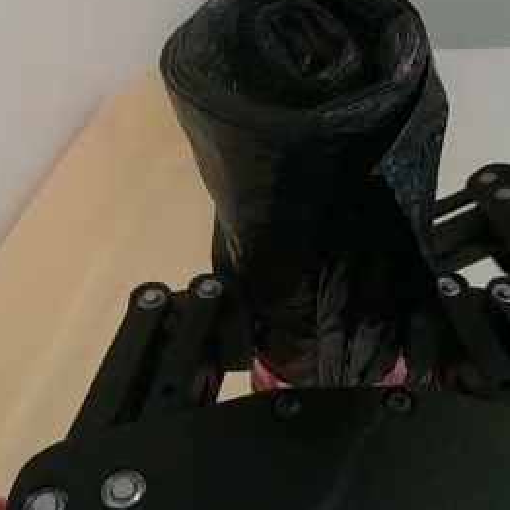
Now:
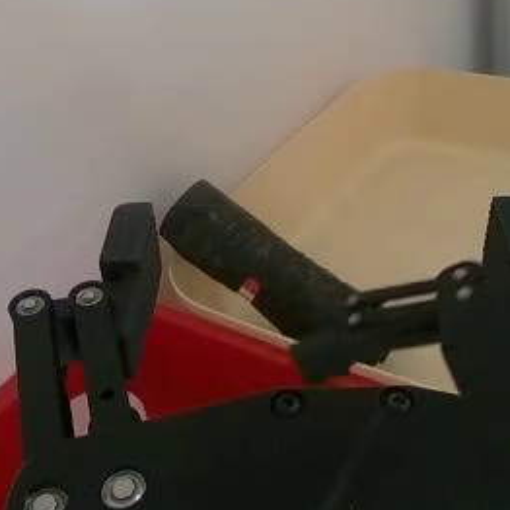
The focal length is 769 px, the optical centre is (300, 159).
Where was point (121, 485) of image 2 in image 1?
on the gripper
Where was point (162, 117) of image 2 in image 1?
out of view
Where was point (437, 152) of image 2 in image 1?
hidden
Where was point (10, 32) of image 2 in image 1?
out of view
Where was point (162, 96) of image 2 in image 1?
out of view
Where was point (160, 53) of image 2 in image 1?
out of view
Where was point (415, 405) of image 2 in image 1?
on the gripper
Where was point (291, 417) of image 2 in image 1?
on the gripper
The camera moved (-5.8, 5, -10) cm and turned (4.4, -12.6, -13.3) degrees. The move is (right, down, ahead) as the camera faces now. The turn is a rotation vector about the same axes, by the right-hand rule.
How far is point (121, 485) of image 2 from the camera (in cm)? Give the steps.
In image 1: it moves with the camera, so can't triangulate
Depth by eye ≈ 10.6 cm
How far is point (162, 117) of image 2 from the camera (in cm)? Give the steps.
In image 1: out of view, so can't triangulate
Depth by eye ≈ 50.3 cm
